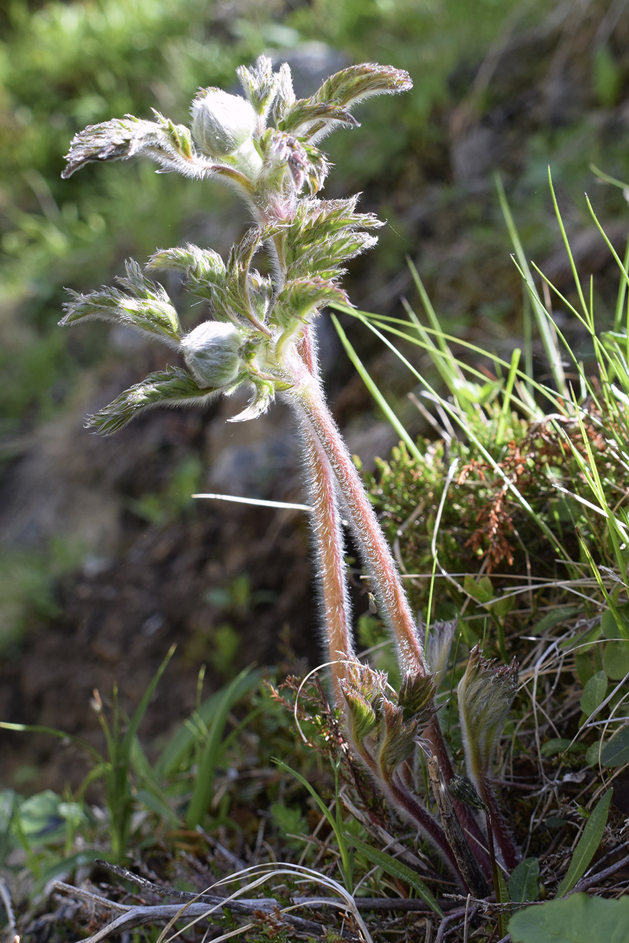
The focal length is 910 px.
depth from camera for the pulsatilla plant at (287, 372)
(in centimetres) About 20.3 cm.
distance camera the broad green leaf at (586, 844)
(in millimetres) Somewhere near 199 mm.
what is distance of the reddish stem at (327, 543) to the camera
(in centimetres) Depth: 21.9 cm.
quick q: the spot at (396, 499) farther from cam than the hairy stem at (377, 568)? Yep
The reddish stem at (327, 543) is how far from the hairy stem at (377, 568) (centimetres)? Looks like 1.4 cm.
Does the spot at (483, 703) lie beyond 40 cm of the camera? Nope
